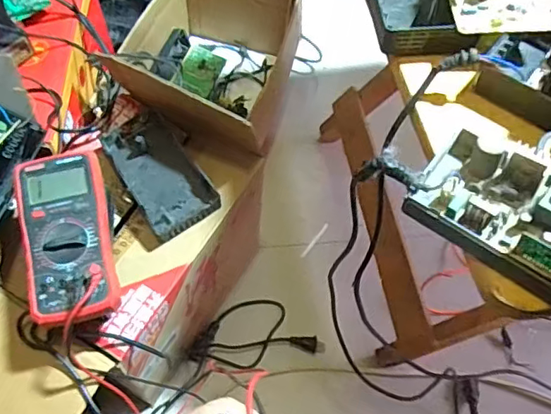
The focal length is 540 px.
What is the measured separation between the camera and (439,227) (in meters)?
0.35

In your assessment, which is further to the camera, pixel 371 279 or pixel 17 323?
pixel 371 279

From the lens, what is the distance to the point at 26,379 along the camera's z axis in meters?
0.56

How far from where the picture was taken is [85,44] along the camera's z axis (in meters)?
0.86

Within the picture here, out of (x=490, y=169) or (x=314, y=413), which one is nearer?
(x=490, y=169)

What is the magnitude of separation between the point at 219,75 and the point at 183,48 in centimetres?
10.7

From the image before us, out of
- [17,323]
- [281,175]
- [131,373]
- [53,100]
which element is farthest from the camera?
[281,175]

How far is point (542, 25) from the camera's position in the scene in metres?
0.41

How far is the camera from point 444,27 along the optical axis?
41.4 centimetres

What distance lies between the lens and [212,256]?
700 mm

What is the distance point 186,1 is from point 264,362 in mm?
713

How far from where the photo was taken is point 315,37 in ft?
3.74

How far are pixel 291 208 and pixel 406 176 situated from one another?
2.255 ft

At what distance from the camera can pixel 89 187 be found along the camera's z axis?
56.3 centimetres

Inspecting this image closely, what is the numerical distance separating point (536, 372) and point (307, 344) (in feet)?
1.15

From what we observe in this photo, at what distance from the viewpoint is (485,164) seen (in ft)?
1.17

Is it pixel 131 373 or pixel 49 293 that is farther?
pixel 131 373

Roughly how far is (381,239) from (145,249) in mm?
380

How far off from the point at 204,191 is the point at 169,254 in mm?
96

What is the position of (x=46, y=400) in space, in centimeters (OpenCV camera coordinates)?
(-24.1, 20.4, 55.1)

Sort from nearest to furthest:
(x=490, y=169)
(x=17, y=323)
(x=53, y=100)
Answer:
(x=490, y=169) < (x=17, y=323) < (x=53, y=100)

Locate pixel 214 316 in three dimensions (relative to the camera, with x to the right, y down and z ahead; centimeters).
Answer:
(-9.9, 17.6, 86.8)

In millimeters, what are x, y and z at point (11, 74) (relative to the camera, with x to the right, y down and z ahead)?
(-317, -159, 620)
